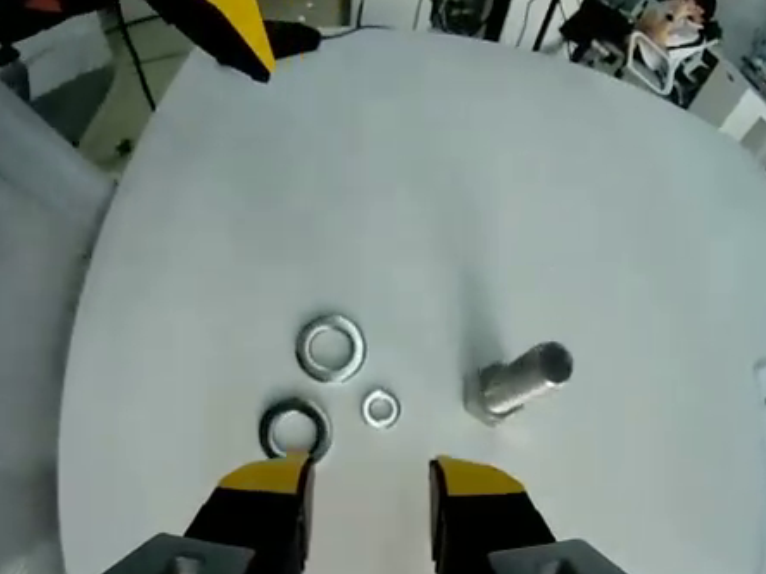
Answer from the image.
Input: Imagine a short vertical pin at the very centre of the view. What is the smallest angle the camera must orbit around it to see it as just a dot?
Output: Approximately 28 degrees
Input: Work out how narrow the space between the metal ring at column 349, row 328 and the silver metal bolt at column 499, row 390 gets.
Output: Approximately 5.3 centimeters
